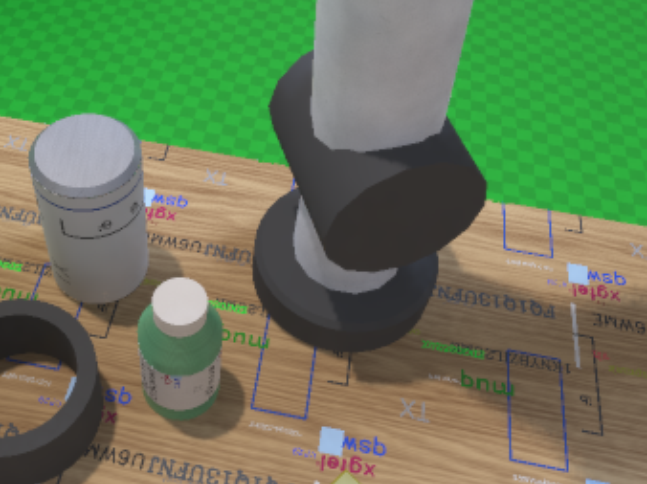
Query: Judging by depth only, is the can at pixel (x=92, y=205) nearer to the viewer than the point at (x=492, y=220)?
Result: yes
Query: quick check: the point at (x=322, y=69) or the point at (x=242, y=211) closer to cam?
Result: the point at (x=322, y=69)
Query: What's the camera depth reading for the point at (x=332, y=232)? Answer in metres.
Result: 0.441m
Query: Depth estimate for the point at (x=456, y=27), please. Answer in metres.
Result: 0.375m
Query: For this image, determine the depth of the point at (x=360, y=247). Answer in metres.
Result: 0.463m
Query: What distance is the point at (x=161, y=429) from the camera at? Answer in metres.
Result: 0.503m
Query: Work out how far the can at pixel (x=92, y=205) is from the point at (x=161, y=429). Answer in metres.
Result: 0.145m
